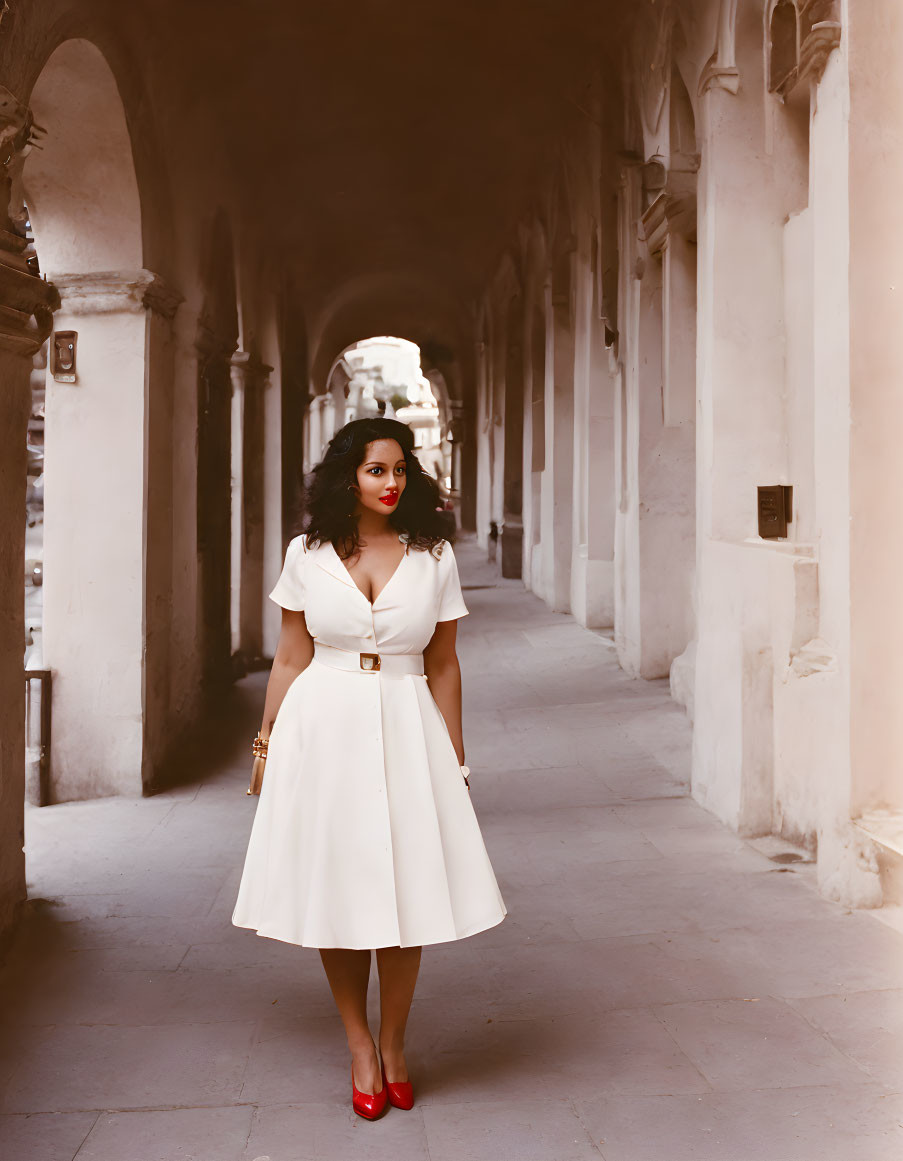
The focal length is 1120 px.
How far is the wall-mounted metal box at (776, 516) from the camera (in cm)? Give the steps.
Edge pixels: (774, 485), (774, 540)
Physical size: about 27.8 cm
Size in the image = 540 - 485 = 55 px
Depth = focal length * physical size / size in the image = 1120 * 27.8 / 55 = 566.1 cm
